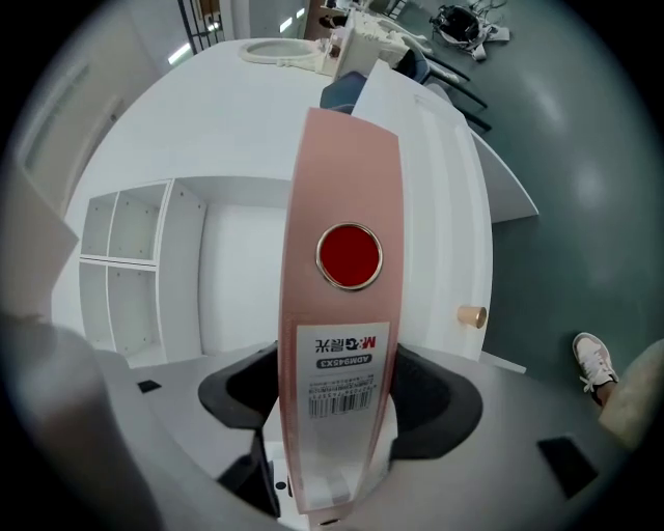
Please report the distance between the lens and the point at [327, 264].
=> 68 millimeters
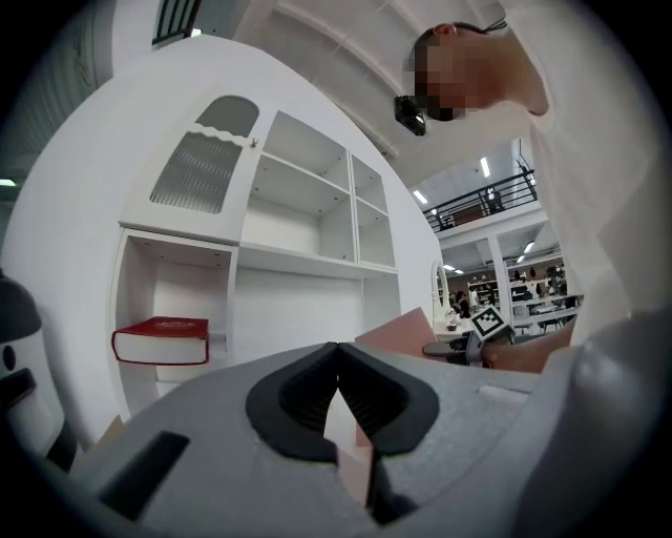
Please report the distance between the lens and the point at [448, 137].
=> 3418 millimeters
